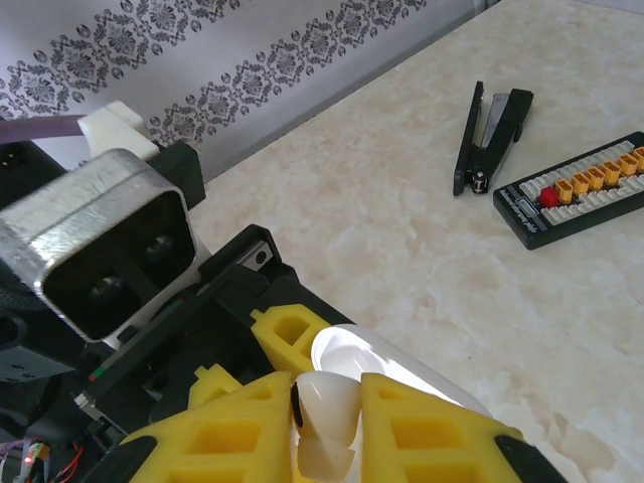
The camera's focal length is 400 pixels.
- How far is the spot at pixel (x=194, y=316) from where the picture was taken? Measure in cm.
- About 14.5 centimeters.
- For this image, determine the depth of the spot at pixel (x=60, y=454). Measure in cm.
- About 37.9 centimeters.
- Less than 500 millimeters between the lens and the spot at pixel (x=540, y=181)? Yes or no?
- Yes.
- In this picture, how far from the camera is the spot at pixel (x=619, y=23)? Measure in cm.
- About 49.2 centimeters.
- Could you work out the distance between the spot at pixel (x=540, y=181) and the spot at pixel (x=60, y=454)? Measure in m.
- About 0.529 meters.
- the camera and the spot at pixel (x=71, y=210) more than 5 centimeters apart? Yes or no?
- Yes.
